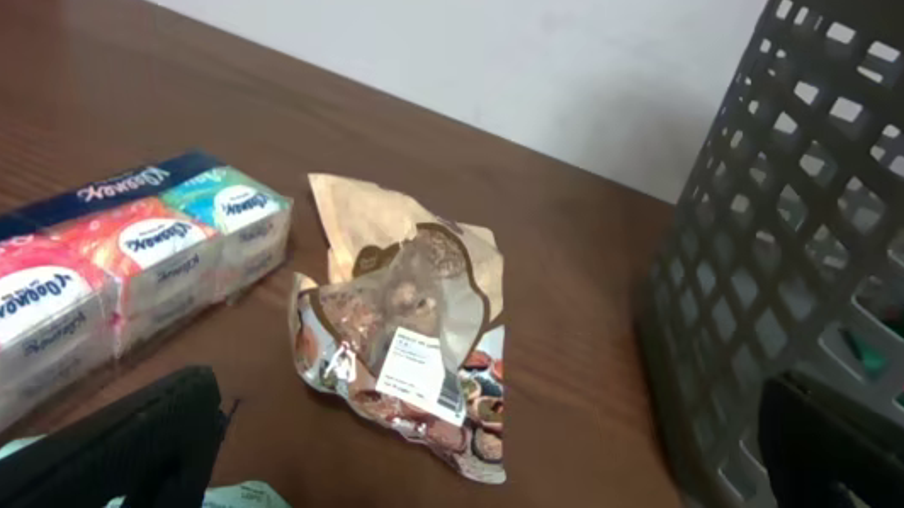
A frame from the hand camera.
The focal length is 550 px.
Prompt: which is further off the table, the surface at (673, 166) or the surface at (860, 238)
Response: the surface at (860, 238)

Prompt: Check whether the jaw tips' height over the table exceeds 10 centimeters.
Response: yep

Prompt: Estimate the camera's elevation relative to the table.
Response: 24.6 centimeters

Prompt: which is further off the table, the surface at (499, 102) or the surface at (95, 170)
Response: the surface at (499, 102)

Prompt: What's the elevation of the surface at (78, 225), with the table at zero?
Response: 6.0 centimeters

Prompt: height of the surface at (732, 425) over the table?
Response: 7.3 centimeters

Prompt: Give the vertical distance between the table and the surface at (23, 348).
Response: 5.0 centimeters

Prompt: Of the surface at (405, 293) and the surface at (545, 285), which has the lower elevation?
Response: the surface at (545, 285)

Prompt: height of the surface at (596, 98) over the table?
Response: 8.2 centimeters

